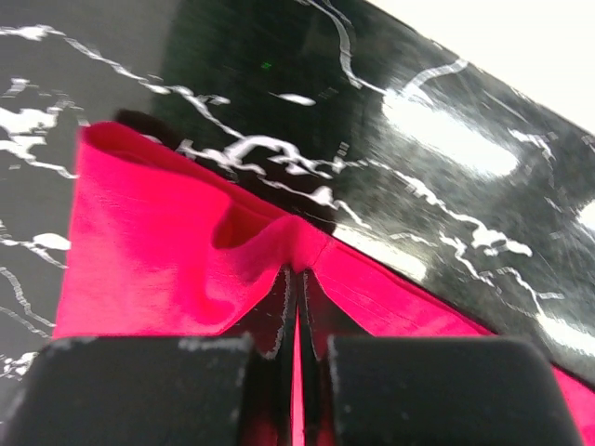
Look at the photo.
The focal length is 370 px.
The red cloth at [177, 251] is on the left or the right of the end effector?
Left.
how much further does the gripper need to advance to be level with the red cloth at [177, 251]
~13 millimetres.
